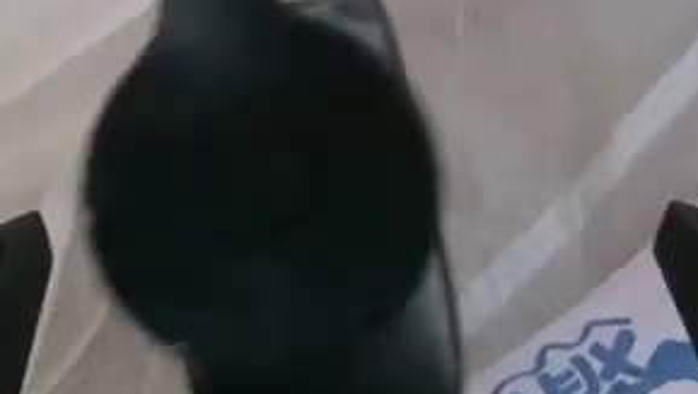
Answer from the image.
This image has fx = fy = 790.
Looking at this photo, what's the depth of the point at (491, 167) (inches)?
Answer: 7.7
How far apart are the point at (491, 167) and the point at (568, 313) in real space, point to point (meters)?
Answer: 0.040
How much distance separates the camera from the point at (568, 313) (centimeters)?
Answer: 17.9
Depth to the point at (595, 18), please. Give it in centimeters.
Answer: 20.2
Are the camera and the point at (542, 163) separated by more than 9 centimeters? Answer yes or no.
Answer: Yes
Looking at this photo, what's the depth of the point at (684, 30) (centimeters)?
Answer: 20.3
